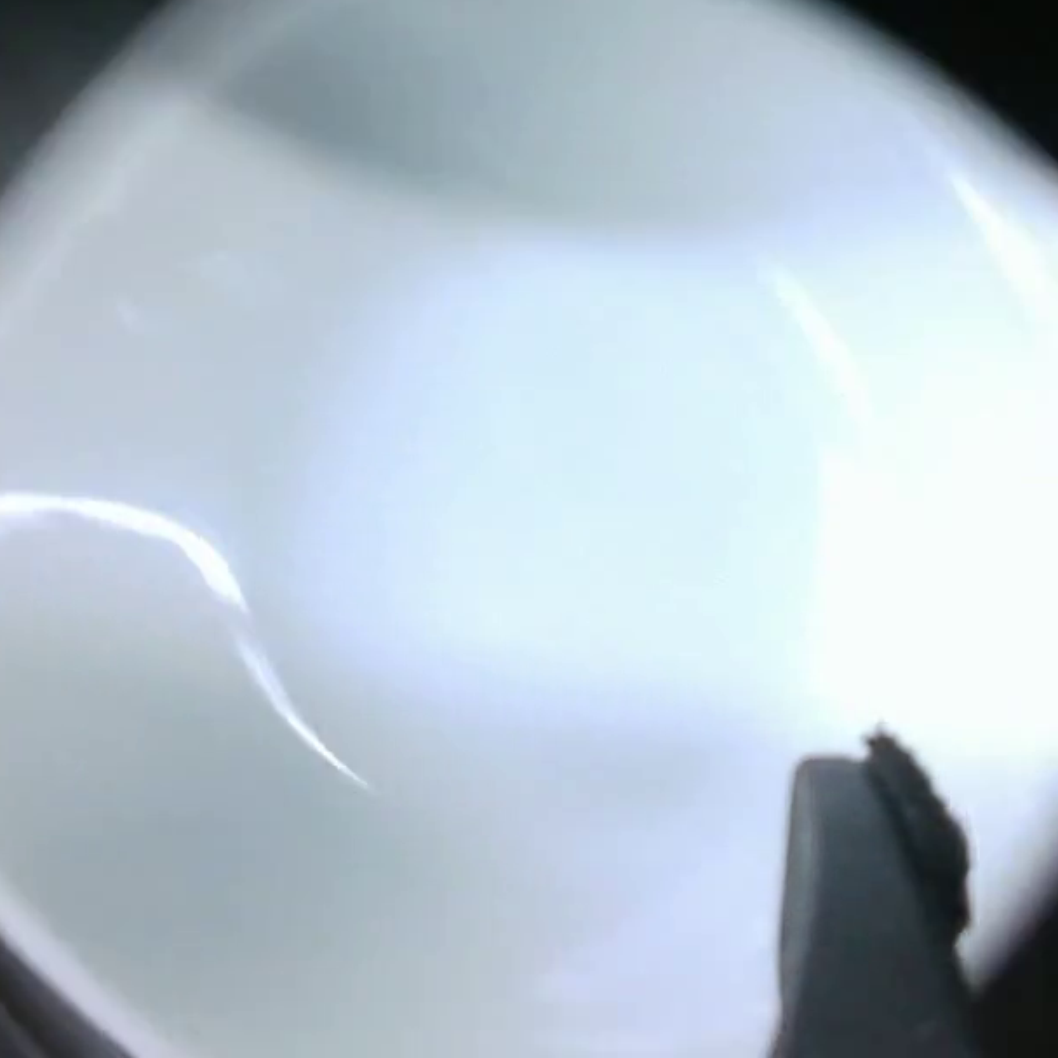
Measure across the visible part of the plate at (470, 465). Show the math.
Real span: about 15.1 cm
Opposite edges: (8, 191), (1027, 914)
Apparent span = sqrt((1027 - 8)^2 + (914 - 191)^2) = 1249 px
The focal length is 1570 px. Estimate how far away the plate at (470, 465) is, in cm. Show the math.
Distance = focal length * real span / apparent span = 1570 * 15.1 / 1249 = 19.0 cm
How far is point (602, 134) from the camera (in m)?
0.180
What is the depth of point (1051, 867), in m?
0.172
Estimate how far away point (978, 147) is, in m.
0.172
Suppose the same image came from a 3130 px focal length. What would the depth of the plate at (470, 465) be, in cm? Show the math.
Distance = focal length * real span / apparent span = 3130 * 15.1 / 1249 = 37.8 cm
